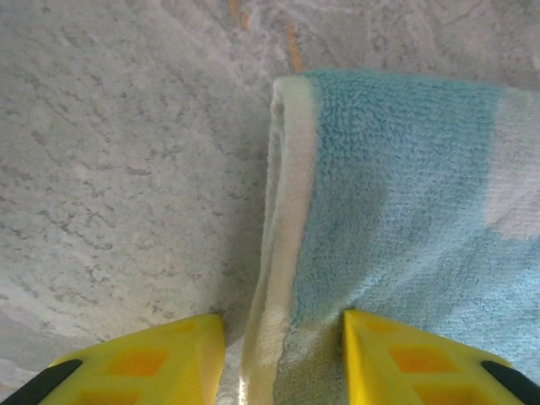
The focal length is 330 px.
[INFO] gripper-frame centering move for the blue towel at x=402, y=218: 3.2 cm to the right and 3.1 cm up
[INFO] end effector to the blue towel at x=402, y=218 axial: 0.8 cm
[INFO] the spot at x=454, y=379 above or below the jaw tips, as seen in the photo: below
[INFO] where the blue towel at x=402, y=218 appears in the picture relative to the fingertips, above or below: above
